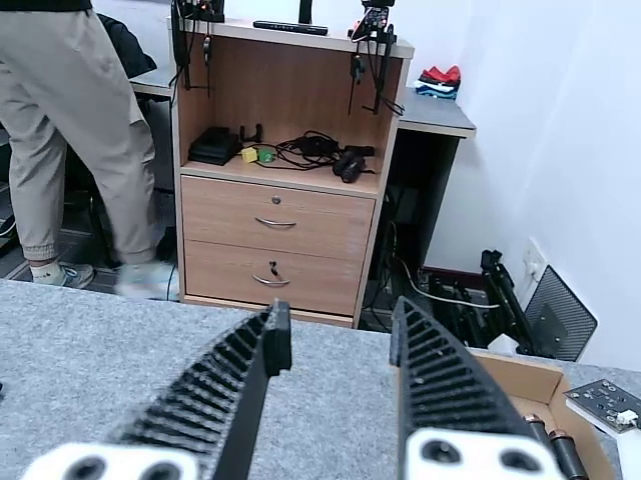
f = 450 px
1. Camera-to-pixel x=251, y=228 range in inches? Reply in plain English.
Pixel x=251, y=228 sits 47.7 inches from the camera.
2. Is the separation between pixel x=559, y=329 and the camera under 30 inches?
No.
3. Less than 49 inches from the camera: is that where pixel x=623, y=344 is?
Yes.
4. depth from camera for pixel x=449, y=193
I need it in inches. Reply in plain English.
The image puts pixel x=449, y=193 at a depth of 60.5 inches.
5. Say which is more distant from the camera: pixel x=503, y=86 or pixel x=331, y=225. Reply in plain English.
Checking pixel x=503, y=86 against pixel x=331, y=225, the farther from the camera turns out to be pixel x=503, y=86.
6. please estimate depth for pixel x=503, y=427
I need it in inches. Reply in plain English.
From the viewpoint of this photo, pixel x=503, y=427 is 3.2 inches away.
7. What is the Euclidean distance between pixel x=503, y=86 and pixel x=503, y=427 in inches? Reply in plain English.
The 3D distance between pixel x=503, y=86 and pixel x=503, y=427 comes to 59.8 inches.
